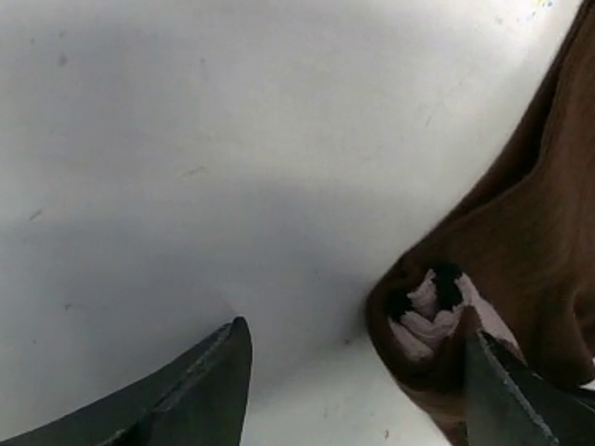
Along the viewing direction, how far away is pixel (566, 123)? [mm] A rough figure will do. around 176 millimeters
Check: pixel (446, 200) nearer than 400 millimeters to camera? yep
What margin of depth does pixel (100, 95) have over pixel (559, 432)? [mm] A rough figure will do. around 42 millimeters
